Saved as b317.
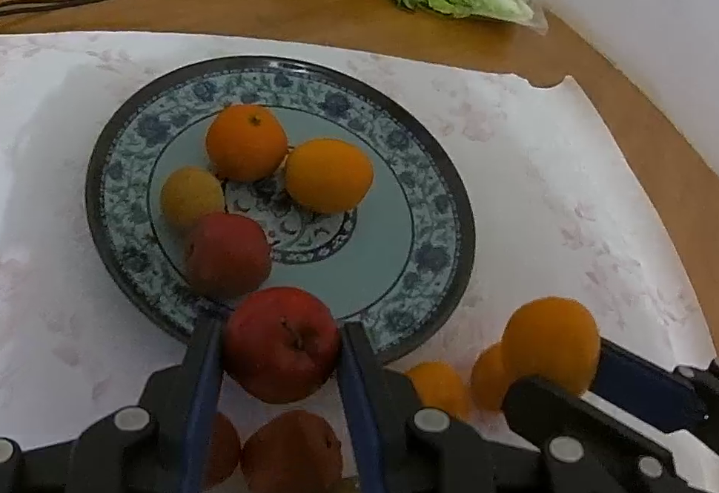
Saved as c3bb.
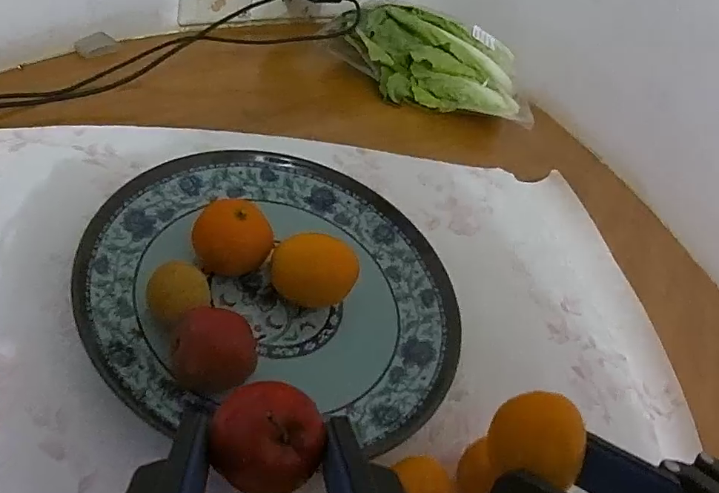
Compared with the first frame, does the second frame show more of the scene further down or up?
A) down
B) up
B
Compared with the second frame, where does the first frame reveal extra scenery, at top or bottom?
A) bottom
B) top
A
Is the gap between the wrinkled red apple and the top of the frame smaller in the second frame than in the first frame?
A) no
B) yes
A
